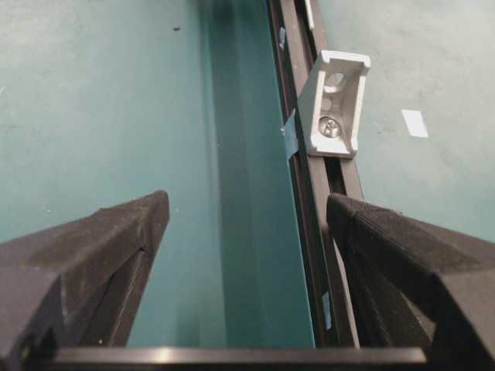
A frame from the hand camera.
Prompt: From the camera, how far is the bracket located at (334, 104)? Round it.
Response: About 8 inches

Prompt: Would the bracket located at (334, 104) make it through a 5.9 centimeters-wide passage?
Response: Yes

